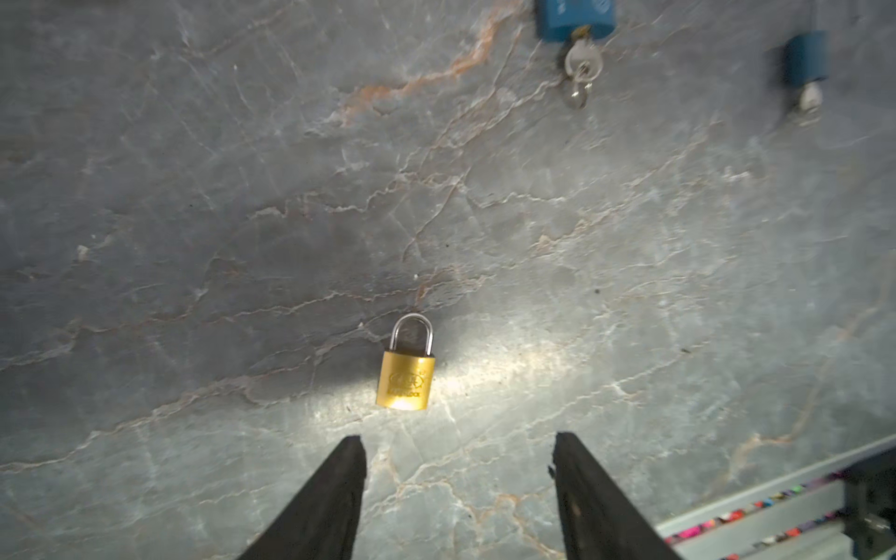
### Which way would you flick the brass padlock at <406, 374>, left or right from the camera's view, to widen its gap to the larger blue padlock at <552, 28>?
left

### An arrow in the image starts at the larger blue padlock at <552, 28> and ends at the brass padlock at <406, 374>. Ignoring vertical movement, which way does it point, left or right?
left

